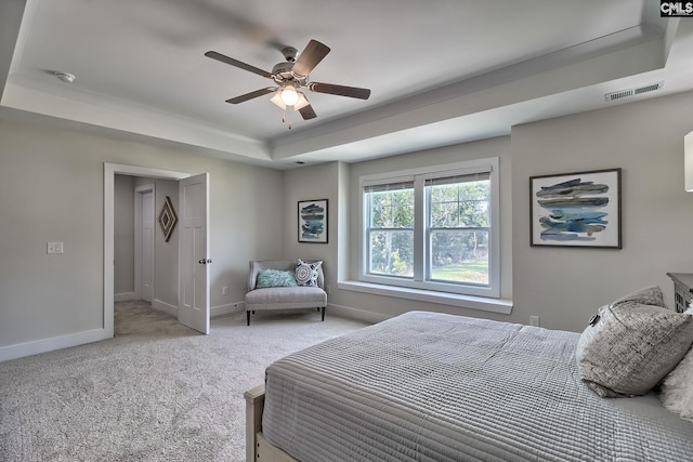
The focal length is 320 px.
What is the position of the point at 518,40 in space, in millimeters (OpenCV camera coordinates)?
(1241, -1378, 2342)

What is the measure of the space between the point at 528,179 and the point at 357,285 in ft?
8.46

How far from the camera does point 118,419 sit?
7.07 feet

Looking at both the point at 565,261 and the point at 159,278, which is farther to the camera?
the point at 159,278

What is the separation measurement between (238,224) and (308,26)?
3.52 meters

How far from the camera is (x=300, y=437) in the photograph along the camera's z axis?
1.31 meters

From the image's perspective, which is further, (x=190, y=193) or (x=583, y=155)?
(x=190, y=193)

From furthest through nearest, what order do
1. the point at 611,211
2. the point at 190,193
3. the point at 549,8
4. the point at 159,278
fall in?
the point at 159,278 → the point at 190,193 → the point at 611,211 → the point at 549,8

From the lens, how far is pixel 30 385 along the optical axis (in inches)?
103

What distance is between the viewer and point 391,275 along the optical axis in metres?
4.73

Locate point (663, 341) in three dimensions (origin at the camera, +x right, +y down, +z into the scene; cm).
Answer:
(112, 39, 115)

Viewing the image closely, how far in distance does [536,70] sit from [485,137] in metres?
1.16

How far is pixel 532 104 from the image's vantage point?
276 cm

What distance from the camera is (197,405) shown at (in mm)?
2340

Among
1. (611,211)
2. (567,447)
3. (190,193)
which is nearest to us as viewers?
(567,447)

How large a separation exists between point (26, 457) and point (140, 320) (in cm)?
297

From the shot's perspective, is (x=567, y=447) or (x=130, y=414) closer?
(x=567, y=447)

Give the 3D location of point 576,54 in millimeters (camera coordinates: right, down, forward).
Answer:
(1742, -1336, 2451)

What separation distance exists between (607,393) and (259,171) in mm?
5112

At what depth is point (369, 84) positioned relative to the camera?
10.1 feet

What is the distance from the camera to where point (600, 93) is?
2.56 metres

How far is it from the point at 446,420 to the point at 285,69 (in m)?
2.36

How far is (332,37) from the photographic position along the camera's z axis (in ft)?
7.61
